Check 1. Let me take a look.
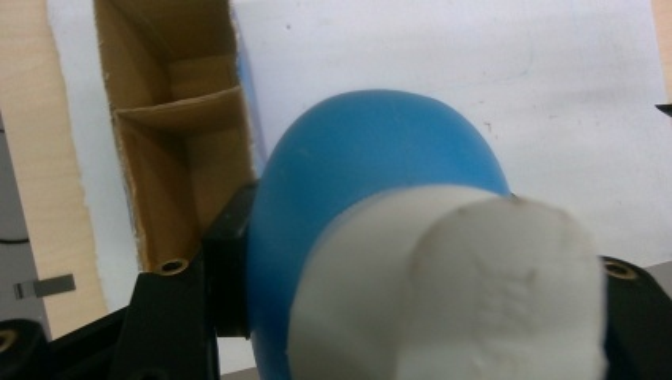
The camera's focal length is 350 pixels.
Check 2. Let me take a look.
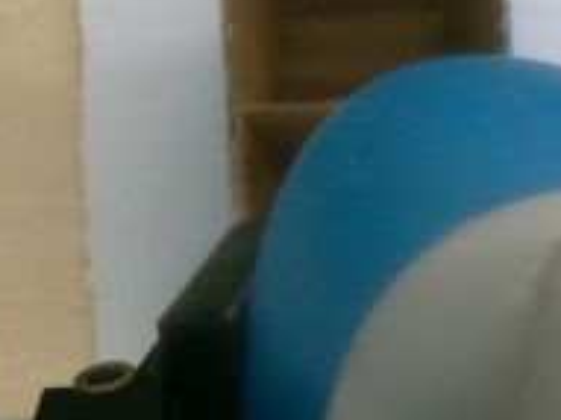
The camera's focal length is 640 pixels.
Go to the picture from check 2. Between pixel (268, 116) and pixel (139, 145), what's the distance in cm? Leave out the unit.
20.0
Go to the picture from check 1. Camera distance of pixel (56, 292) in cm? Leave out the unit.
41.6
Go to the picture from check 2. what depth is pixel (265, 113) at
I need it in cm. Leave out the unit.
22.8
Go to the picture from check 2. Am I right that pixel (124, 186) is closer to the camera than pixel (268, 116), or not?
No
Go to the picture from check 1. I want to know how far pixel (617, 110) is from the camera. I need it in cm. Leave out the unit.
48.3
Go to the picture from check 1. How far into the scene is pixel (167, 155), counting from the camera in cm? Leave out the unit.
34.6
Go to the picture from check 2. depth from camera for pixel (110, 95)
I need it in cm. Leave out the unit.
42.0
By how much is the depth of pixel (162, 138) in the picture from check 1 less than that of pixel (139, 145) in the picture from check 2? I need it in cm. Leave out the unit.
7.3
